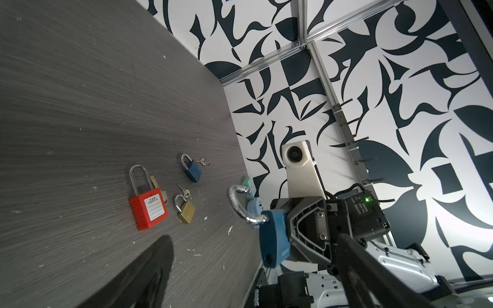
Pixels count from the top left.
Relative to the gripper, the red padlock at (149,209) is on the left.
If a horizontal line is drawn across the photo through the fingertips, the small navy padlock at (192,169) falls above it.
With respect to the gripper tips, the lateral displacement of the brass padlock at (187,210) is 123 mm to the left.
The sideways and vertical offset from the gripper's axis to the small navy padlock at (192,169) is 128 mm to the left and 124 mm down.
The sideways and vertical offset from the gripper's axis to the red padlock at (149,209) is 146 mm to the left and 97 mm down.
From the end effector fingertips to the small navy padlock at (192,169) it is 315 mm.
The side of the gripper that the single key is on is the left.
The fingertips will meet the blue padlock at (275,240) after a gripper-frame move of 18 mm to the right, 27 mm down and 24 mm forward.
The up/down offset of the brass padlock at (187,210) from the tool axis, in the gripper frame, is 162 mm down.
